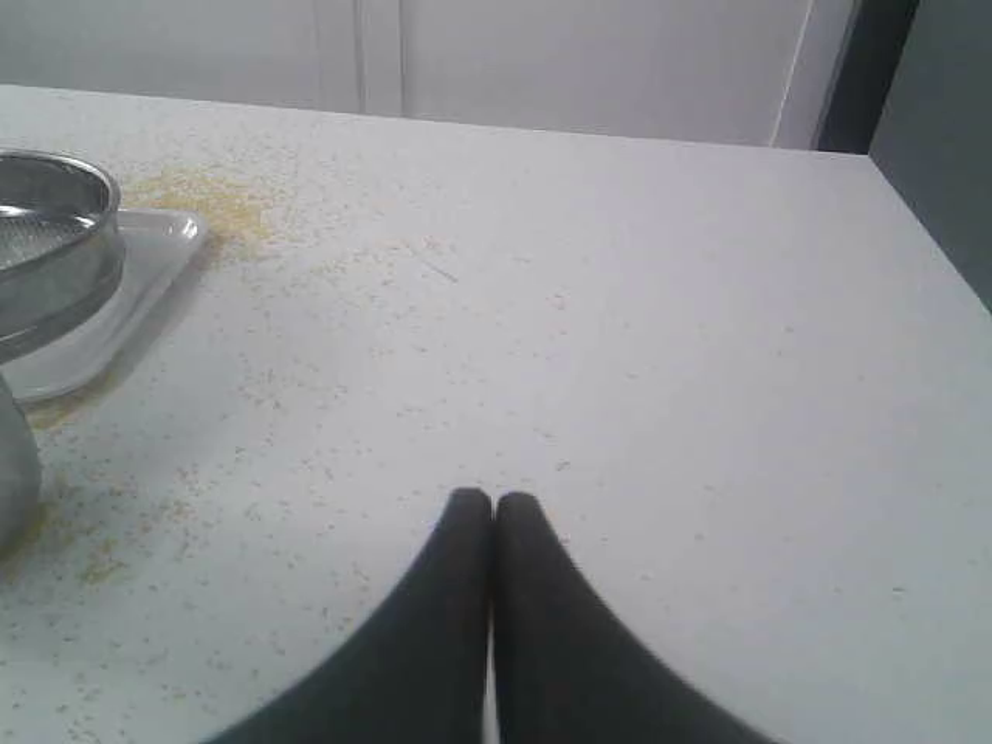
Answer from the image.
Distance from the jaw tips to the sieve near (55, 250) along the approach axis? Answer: 281 millimetres from the fingertips.
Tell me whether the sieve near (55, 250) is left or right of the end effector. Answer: Looks like left.
